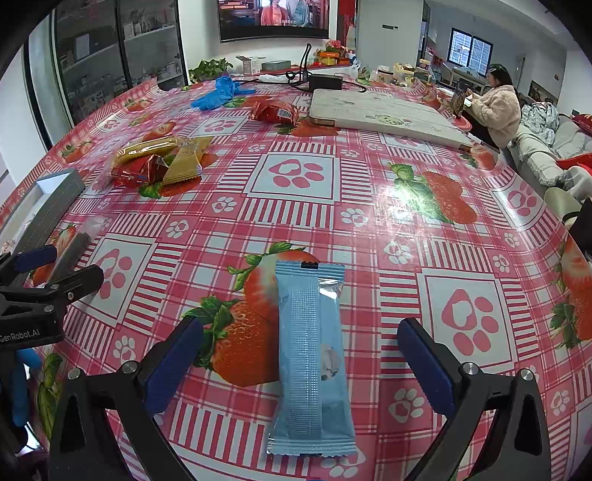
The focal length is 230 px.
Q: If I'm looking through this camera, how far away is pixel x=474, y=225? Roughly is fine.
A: approximately 16 centimetres
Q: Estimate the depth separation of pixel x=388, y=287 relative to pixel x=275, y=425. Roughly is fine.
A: approximately 6 centimetres
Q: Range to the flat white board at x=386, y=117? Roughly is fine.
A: approximately 27 centimetres
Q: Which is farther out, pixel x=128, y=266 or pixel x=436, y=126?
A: pixel x=436, y=126
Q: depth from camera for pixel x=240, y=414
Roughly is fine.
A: approximately 8 centimetres
